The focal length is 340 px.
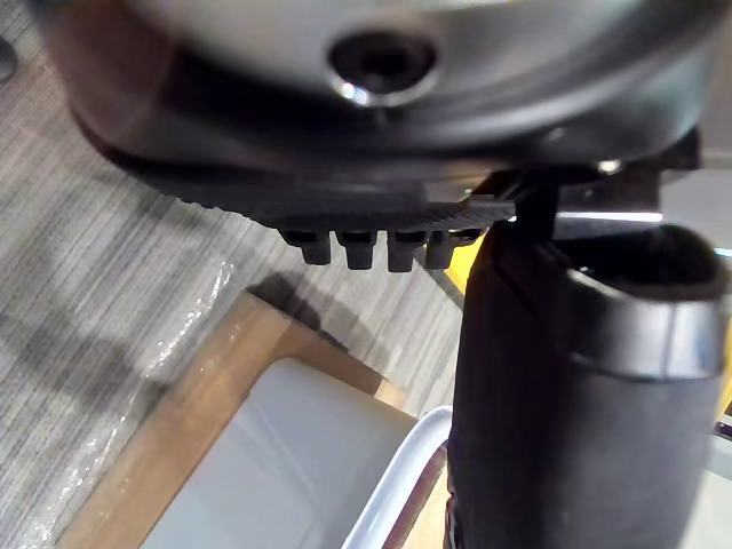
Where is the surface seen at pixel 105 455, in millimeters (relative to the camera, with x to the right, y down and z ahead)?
(-528, 311, 653)

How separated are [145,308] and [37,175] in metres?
0.249

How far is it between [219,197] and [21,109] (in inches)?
25.19

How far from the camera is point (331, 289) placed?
90.8cm

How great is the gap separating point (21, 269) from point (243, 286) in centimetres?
33.4

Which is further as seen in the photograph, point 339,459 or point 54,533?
point 54,533

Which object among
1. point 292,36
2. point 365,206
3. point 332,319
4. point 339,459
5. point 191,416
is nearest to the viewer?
point 292,36

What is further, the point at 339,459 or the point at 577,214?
the point at 339,459

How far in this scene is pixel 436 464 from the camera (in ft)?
1.160

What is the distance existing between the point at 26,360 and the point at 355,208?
72.7 centimetres

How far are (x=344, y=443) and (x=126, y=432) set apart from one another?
0.531m

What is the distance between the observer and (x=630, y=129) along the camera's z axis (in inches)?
1.88

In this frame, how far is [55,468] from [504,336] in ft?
2.832

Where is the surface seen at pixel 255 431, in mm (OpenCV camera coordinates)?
(-190, 209, 519)

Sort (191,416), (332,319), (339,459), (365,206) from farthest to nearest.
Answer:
(332,319), (191,416), (339,459), (365,206)

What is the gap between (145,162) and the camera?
0.178 ft

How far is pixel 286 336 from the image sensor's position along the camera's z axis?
0.595 metres

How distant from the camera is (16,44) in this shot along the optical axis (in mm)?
424

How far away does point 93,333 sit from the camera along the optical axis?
1.898 ft

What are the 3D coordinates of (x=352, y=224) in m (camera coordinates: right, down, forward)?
(-0.007, -0.017, 0.084)

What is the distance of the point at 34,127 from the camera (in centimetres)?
46.3

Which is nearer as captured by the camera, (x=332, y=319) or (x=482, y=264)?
(x=482, y=264)

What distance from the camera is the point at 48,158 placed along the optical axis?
481mm
